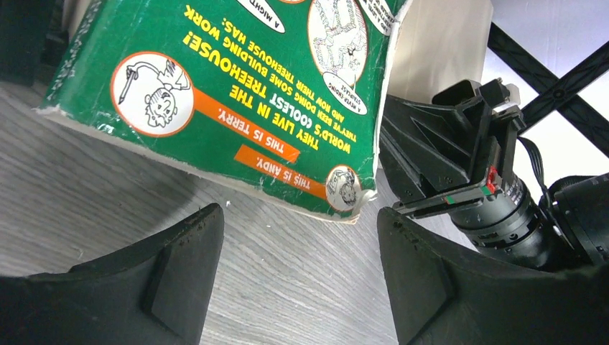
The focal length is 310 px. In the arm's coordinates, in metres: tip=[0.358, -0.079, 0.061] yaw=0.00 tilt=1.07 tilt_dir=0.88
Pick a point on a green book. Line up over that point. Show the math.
Green book: at (231, 86)
Where the gripper would land: (299, 211)
Offset right in the image: about -0.042 m
Offset up in the image: about 0.054 m
Image right, in the arm's axes = (cos(yaw), sin(yaw)) = (cos(0.00), sin(0.00)) = (1.000, 0.000)
Image up, in the arm's axes = (-sin(yaw), cos(yaw)) = (0.000, 1.000)
Move = offset right * image right + offset up * image up = -0.042 * (1.000, 0.000) + 0.054 * (0.000, 1.000) = (-0.042, 0.054) m
New position = tip + move = (0.358, -0.079) + (-0.042, 0.054) = (0.316, -0.025) m
Distance to move = sqrt((-0.042)^2 + 0.054^2) = 0.068 m
Lined up to begin with (within 0.02 m)? 0.068 >= 0.02, so no
